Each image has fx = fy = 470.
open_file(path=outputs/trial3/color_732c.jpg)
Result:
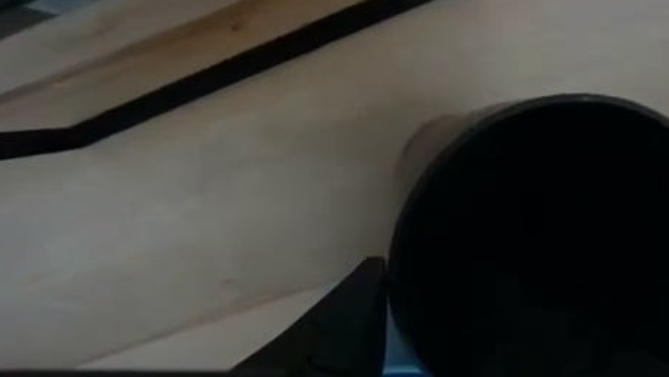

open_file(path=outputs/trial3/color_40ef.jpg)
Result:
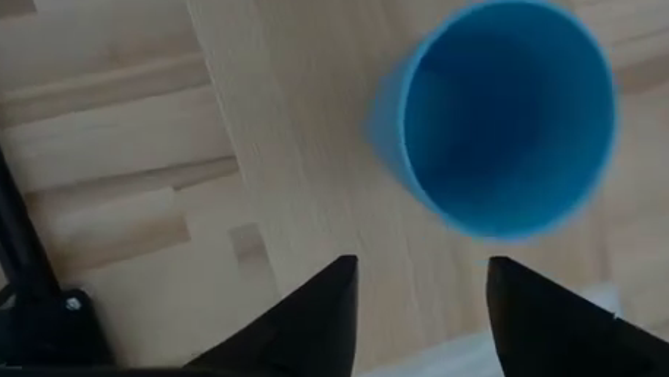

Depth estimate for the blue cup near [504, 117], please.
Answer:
8.1 inches
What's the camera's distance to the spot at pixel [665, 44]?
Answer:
16.1 inches
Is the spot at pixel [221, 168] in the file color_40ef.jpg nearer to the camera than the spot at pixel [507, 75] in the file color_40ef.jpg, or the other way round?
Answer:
the spot at pixel [507, 75] in the file color_40ef.jpg
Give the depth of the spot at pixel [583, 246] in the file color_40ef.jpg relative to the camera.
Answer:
10.6 inches
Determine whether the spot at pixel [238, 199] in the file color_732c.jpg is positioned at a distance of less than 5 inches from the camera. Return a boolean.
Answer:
false
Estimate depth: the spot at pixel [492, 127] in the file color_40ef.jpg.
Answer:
8.5 inches
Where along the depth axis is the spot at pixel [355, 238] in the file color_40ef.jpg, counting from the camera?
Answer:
9.7 inches
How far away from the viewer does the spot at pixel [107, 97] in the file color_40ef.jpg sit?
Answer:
14.1 inches
